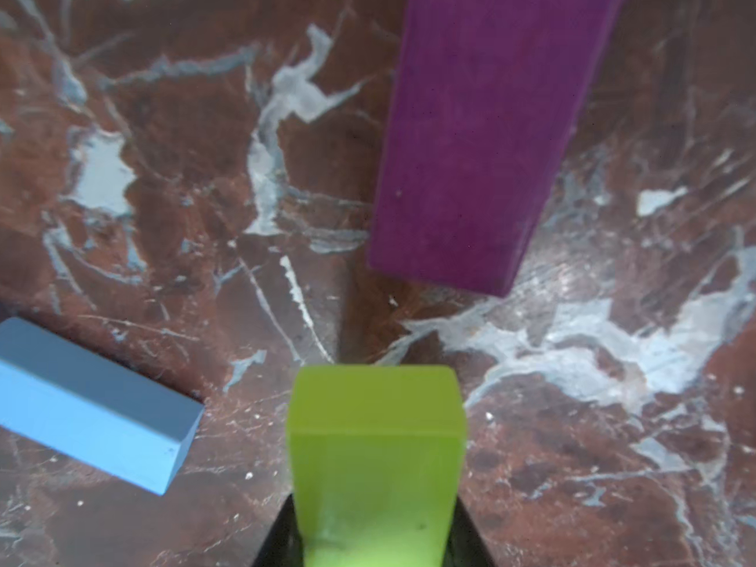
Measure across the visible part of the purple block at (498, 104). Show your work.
Physical size ≈ 2.8 cm
Edge pixels: (394, 87), (577, 117)
Apparent size = √((577 − 394)² + (117 − 87)²) = 185 px
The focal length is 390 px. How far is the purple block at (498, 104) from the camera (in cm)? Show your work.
Depth = focal length × physical size ÷ apparent size = 390 × 2.8 ÷ 185 = 5.9 cm
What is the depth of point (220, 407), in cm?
12.2
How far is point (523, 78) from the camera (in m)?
0.058
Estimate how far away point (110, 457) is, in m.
0.117
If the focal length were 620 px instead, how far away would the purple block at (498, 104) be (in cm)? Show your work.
Depth = focal length × physical size ÷ apparent size = 620 × 2.8 ÷ 185 = 9.4 cm
